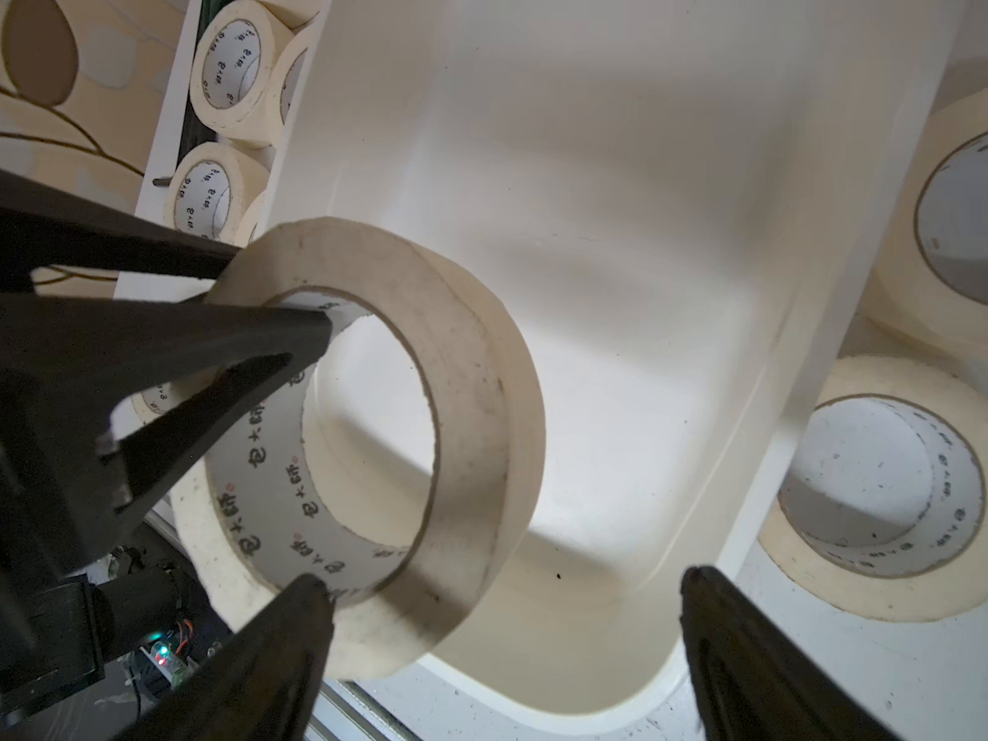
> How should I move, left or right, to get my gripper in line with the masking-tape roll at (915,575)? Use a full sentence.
For alignment with the masking-tape roll at (915,575), the direction of travel is right.
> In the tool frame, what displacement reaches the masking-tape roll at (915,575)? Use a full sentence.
The gripper should go 19.1 cm right, 8.1 cm down and 7.2 cm forward.
